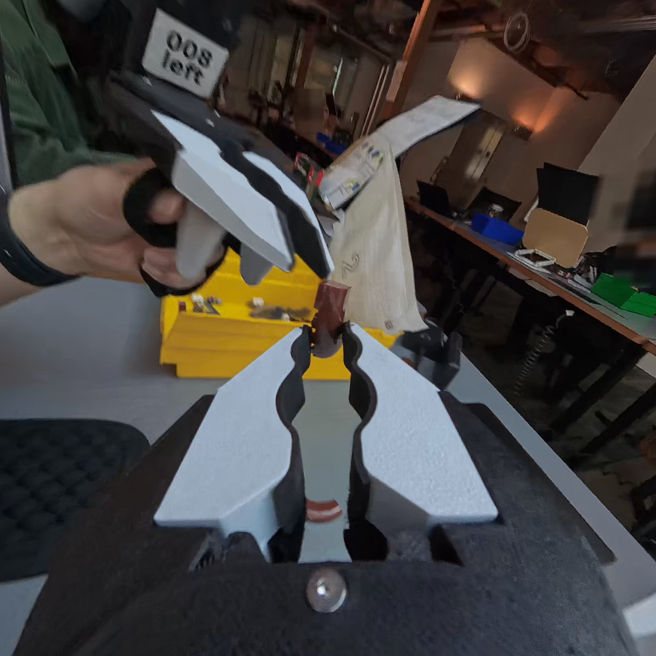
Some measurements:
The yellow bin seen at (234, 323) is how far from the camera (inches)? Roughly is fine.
It's about 14 in away.
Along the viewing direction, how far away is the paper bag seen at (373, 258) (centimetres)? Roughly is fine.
I'd say 47 cm.
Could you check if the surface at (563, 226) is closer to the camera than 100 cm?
No.
